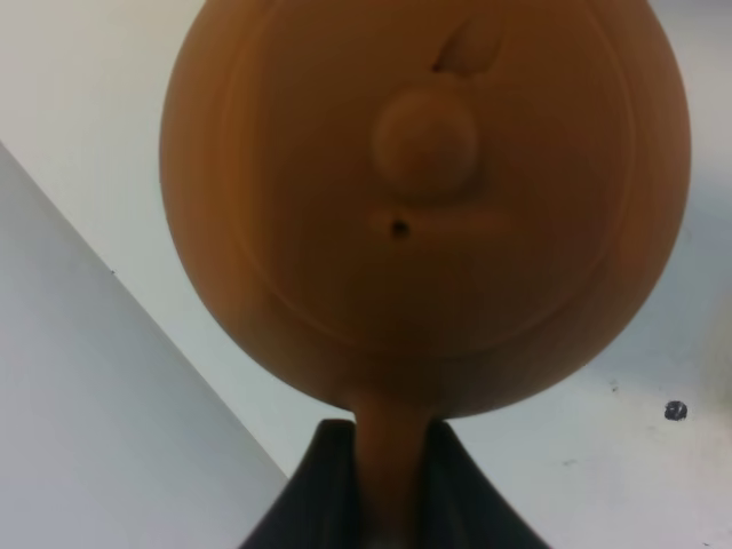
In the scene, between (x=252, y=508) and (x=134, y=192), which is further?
(x=252, y=508)

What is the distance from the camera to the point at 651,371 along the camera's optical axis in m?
0.211

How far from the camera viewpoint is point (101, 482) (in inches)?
12.97

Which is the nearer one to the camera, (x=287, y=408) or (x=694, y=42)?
(x=694, y=42)

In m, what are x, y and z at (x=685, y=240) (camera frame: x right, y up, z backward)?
(0.083, 0.008, -0.182)

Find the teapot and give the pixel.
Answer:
[422, 193]

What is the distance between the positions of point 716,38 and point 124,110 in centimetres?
19.3

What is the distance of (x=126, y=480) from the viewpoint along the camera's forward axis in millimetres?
337

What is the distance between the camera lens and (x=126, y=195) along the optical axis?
0.928ft

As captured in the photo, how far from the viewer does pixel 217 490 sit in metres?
0.362

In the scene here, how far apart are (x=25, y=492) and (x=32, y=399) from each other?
0.040 m

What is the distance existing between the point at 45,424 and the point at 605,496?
242 millimetres

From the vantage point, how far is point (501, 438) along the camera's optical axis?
26.4 centimetres

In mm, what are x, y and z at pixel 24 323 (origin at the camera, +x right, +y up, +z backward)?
(-158, -23, -326)

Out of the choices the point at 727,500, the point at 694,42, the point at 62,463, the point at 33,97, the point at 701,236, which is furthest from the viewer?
the point at 62,463

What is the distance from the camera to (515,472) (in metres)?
0.272

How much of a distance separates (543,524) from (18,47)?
0.900ft

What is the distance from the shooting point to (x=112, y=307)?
33.7cm
